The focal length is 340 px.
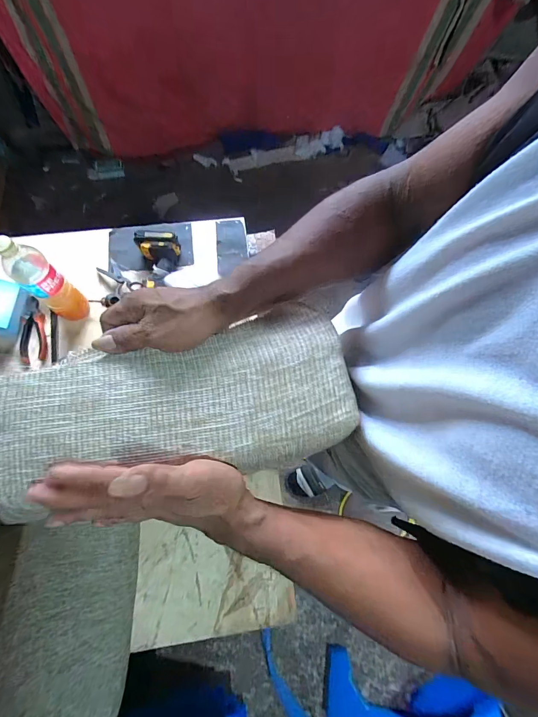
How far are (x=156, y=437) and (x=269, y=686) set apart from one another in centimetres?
118.2

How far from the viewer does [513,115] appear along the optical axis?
0.679ft

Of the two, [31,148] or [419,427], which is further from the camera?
[31,148]

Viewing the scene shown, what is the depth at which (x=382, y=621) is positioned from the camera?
0.956ft

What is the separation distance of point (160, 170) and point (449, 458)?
1.695m

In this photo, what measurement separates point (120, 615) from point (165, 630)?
0.109 meters

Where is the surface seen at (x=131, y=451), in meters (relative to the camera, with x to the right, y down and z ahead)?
(-0.121, 0.080, 0.302)

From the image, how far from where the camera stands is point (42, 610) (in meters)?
0.498

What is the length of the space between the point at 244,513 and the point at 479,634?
0.187 m

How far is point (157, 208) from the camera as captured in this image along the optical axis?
153.0 cm

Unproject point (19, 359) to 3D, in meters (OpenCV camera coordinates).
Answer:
(-0.588, -0.003, 0.797)

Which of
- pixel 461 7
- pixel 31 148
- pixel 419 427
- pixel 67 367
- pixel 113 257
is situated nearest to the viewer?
pixel 419 427

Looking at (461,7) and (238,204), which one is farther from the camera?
(238,204)

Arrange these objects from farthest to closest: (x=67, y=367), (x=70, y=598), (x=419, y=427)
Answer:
(x=70, y=598), (x=67, y=367), (x=419, y=427)

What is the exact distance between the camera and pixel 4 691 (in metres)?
0.417

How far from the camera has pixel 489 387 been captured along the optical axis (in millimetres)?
209

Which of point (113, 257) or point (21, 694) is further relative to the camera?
point (113, 257)

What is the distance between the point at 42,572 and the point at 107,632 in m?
0.170

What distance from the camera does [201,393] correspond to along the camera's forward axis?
314mm

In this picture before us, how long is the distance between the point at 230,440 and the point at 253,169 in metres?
1.577

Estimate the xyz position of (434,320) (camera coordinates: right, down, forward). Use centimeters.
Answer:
(12.6, -3.1, 25.9)

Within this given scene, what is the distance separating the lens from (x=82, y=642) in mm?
545

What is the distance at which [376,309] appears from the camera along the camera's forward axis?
36.9 cm
